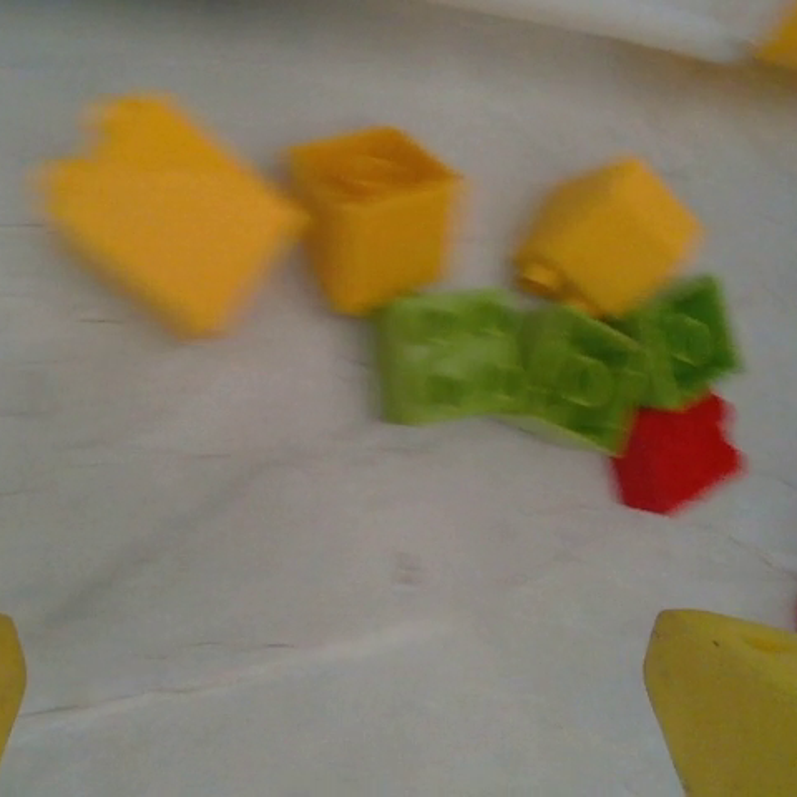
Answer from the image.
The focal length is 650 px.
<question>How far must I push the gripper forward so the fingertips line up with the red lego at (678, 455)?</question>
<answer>95mm</answer>
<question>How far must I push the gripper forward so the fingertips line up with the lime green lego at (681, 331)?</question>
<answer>109mm</answer>
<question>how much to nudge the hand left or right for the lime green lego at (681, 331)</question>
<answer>102mm to the right</answer>
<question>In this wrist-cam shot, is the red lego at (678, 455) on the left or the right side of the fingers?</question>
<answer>right</answer>
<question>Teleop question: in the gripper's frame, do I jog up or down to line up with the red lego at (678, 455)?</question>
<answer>down</answer>
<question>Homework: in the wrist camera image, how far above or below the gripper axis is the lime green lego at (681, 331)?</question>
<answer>8mm up</answer>
